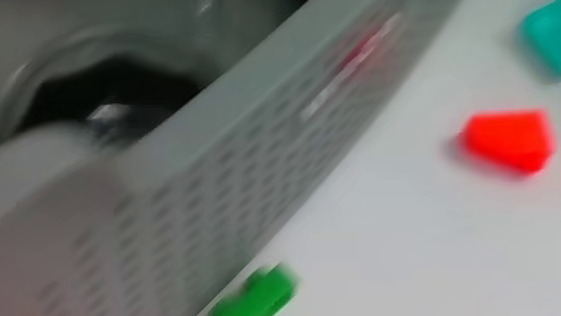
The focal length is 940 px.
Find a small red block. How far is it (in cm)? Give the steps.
Position in the image: (510, 139)
Endpoints: (463, 141), (552, 141)
Apparent size = 552 - 463 = 89 px
True size ~ 3.6 cm
Depth = focal length * true size / apparent size = 940 * 3.6 / 89 = 38.0 cm
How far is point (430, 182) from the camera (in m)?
0.375
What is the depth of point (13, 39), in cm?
36.9
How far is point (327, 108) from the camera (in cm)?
28.7
